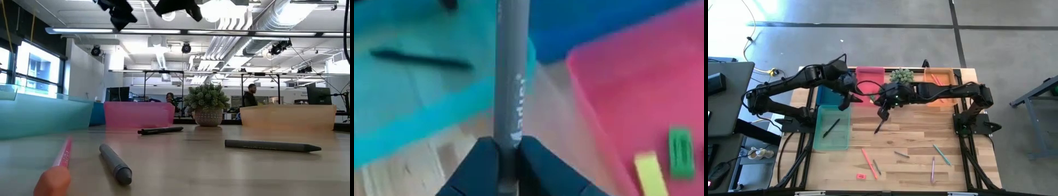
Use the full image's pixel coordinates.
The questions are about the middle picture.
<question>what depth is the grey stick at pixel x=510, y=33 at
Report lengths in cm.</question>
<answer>Looks like 9.0 centimetres.</answer>
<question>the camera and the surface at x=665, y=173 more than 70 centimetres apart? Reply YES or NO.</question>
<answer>NO</answer>
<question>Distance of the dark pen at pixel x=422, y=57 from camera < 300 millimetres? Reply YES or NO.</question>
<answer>NO</answer>
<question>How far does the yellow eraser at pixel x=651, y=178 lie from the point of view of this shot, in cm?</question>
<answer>Maybe 36.5 centimetres.</answer>
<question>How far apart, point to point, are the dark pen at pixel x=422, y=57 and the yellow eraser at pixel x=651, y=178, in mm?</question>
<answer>That's roughly 294 millimetres.</answer>
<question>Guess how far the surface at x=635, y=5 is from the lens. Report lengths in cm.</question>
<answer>Estimated at 40.8 centimetres.</answer>
